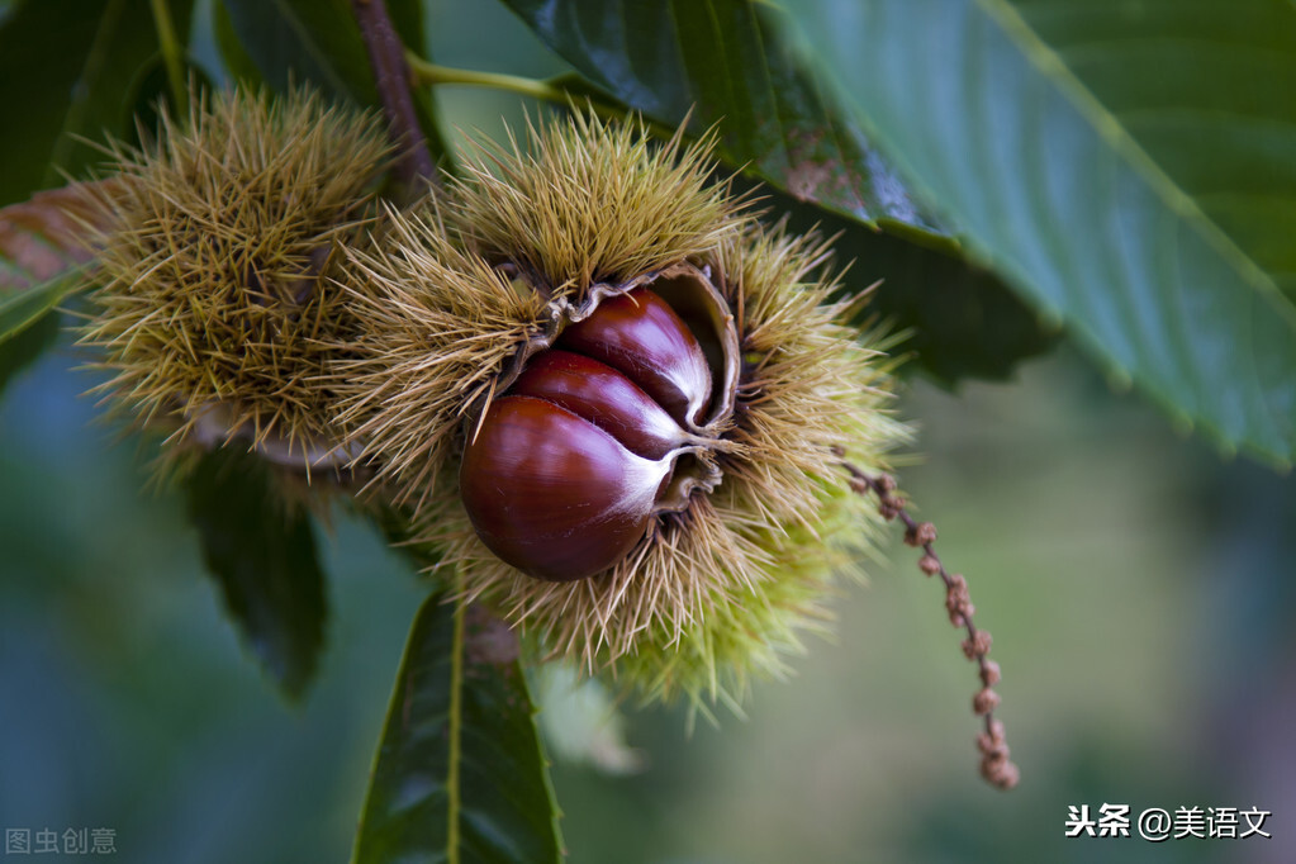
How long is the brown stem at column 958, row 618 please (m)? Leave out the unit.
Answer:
0.056
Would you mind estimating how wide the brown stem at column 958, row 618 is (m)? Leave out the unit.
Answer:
0.004
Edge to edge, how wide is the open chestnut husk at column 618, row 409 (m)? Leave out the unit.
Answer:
0.084
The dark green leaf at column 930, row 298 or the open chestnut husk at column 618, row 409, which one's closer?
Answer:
open chestnut husk
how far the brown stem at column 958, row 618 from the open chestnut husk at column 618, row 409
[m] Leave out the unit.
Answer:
0.063
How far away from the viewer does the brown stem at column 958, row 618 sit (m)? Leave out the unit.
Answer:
0.200
